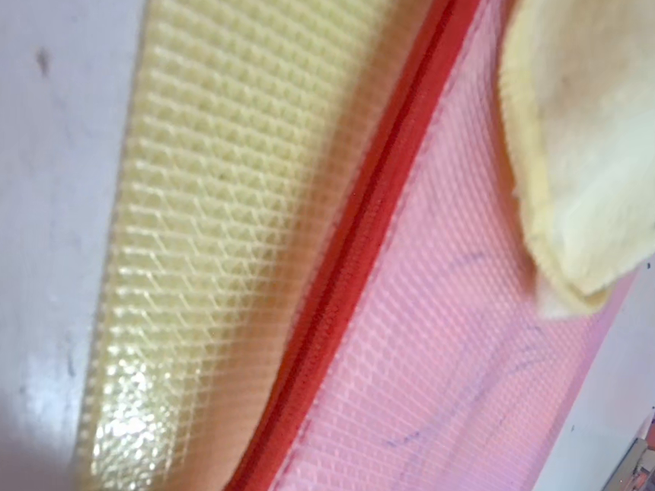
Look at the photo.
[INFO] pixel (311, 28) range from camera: 77 millimetres
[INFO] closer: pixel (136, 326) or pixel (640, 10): pixel (136, 326)
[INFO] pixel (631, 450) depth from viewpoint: 547 millimetres
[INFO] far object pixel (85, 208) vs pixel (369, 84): pixel (369, 84)
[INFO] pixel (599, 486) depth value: 477 millimetres
